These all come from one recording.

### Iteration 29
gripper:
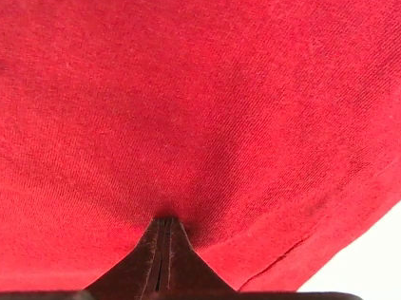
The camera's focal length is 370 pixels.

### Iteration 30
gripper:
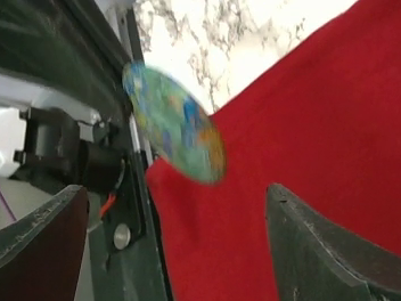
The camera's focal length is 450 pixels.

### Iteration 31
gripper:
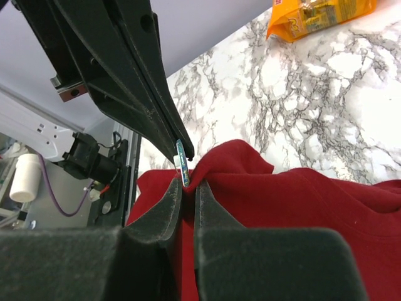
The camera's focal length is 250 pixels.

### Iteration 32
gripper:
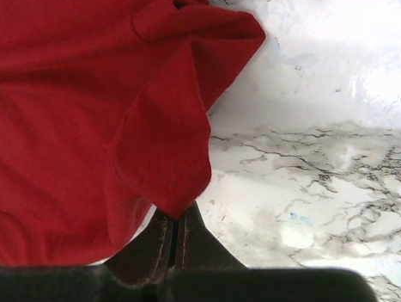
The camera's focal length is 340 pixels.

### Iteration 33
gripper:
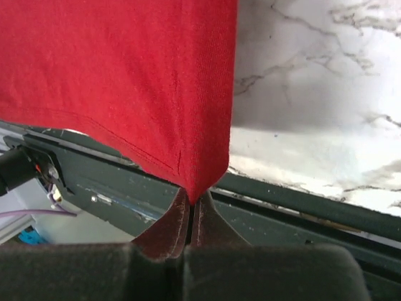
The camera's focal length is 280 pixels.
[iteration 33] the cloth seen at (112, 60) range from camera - 220 millimeters
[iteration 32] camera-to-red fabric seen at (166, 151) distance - 138 millimeters
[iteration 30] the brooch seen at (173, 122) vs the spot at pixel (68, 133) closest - the brooch seen at (173, 122)
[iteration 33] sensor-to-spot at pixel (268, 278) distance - 31 millimeters
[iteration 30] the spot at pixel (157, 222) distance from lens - 520 millimeters
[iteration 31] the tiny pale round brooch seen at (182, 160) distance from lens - 147 millimeters
